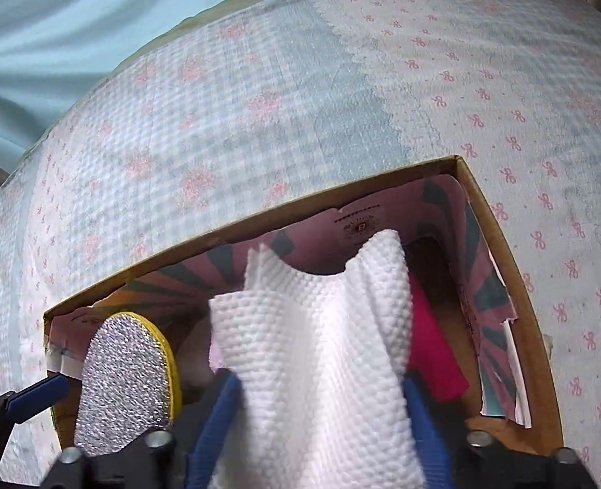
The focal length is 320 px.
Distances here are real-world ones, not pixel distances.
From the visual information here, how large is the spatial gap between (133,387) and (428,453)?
0.489ft

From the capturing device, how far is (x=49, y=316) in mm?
194

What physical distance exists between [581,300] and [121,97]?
0.645 meters

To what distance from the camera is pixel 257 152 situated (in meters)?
0.299

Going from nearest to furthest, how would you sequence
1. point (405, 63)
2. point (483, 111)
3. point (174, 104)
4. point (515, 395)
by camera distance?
point (515, 395) → point (483, 111) → point (405, 63) → point (174, 104)

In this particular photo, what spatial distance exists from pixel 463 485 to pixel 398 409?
0.129 feet

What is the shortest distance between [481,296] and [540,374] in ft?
0.197

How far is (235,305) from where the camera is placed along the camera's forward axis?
122mm

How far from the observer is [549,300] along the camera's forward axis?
186 millimetres

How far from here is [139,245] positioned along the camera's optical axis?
0.310 meters

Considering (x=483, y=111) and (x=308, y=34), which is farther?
(x=308, y=34)

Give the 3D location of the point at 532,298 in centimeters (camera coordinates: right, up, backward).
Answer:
(17.5, -3.4, -19.2)

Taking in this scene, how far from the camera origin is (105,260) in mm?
320

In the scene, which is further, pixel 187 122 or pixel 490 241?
pixel 187 122

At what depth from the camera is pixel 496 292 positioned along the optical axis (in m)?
0.132

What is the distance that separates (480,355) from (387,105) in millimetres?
230

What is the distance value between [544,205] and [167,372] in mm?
295

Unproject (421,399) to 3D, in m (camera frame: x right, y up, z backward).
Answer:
(0.038, -0.048, -0.086)

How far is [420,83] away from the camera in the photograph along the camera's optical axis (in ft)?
0.903

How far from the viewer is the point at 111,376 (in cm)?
15.3

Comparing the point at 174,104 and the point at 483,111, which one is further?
the point at 174,104

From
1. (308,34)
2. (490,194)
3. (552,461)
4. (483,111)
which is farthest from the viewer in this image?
(308,34)

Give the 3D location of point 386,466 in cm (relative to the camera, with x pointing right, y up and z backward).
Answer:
(2.8, -7.1, -8.2)
